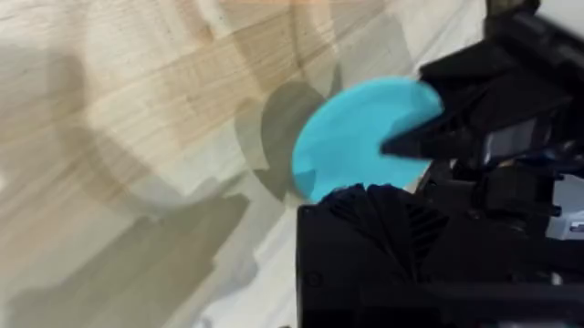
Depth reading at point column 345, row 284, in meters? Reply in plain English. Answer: The camera sees point column 345, row 284 at a depth of 0.12 m.
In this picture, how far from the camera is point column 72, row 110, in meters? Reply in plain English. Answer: From the lens, point column 72, row 110 is about 0.15 m away.
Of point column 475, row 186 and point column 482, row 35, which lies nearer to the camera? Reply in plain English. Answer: Of point column 475, row 186 and point column 482, row 35, nearest the camera position is point column 475, row 186.
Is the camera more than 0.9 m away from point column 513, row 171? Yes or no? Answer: no
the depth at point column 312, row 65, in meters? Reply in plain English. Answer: Point column 312, row 65 has a depth from the camera of 0.28 m.
